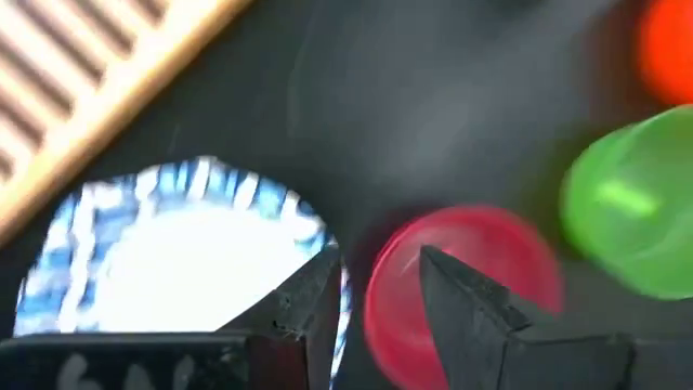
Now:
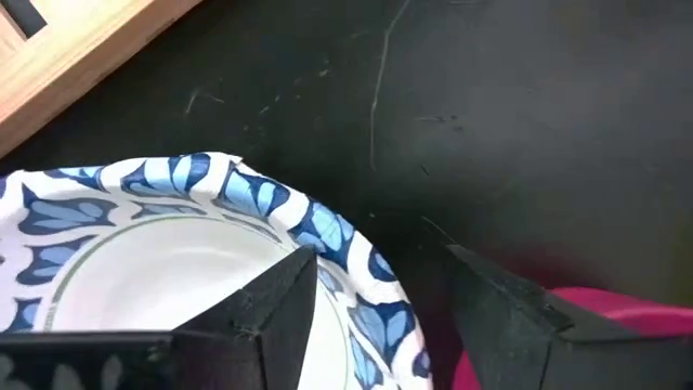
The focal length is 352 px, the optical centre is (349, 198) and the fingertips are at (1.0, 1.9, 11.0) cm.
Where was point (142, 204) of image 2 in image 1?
[157, 207]
